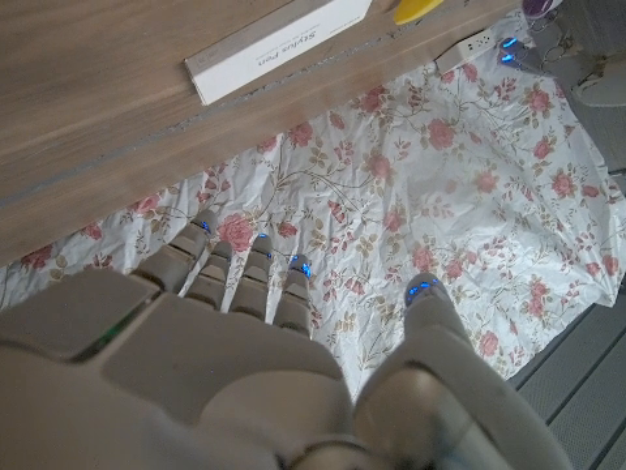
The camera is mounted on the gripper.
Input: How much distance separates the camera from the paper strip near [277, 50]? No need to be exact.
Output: It's about 0.28 m away.
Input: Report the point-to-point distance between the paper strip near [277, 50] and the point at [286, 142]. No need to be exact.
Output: Approximately 0.40 m.
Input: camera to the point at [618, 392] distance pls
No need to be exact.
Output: 1.59 m from the camera.
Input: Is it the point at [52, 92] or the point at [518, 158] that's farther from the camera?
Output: The point at [518, 158] sits farther back.
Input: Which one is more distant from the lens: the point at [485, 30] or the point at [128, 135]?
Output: The point at [485, 30] sits farther back.
